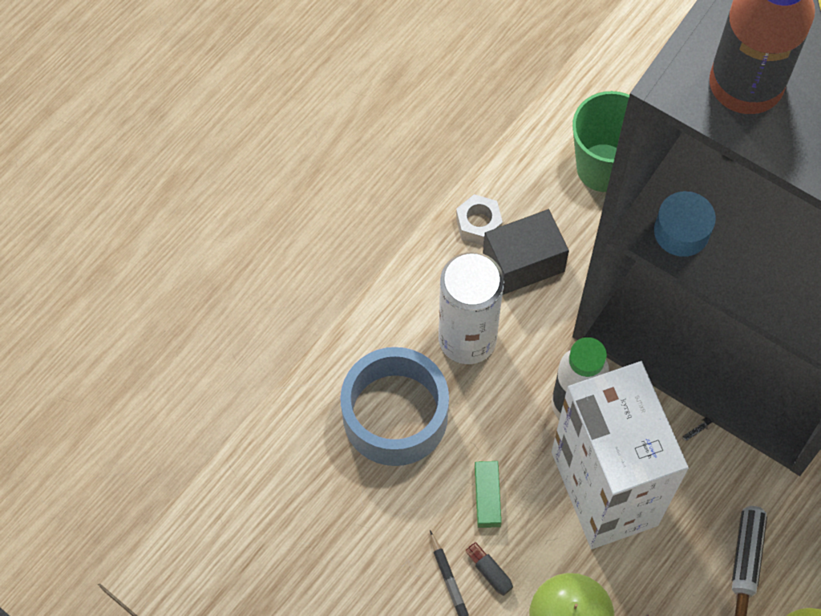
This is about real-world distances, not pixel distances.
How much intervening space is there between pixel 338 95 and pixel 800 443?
4.155 ft

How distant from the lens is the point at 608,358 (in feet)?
4.66

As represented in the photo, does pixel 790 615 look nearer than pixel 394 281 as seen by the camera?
Yes

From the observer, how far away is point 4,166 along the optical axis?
2425mm

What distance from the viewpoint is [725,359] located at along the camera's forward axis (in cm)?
141.0

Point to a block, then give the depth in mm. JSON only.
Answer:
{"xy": [527, 250], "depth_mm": 1412}

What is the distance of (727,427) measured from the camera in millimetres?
1388

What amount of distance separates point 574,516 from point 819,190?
17.98 inches

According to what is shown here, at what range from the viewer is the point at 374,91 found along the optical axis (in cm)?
247.4

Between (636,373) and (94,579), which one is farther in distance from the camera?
(94,579)

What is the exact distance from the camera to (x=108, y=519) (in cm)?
220.6

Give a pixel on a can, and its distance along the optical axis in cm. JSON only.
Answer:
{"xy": [470, 307], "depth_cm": 130.0}

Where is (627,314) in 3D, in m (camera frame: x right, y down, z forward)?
(0.197, 0.006, 1.428)

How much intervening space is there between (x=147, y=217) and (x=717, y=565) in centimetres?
128.6

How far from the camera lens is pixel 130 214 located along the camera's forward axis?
2392 millimetres

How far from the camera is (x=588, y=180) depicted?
4.841 ft

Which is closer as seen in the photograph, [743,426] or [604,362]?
[604,362]

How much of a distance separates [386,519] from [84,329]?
1.07 metres

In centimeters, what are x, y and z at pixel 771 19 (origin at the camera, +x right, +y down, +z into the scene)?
(21.6, -17.2, 94.0)
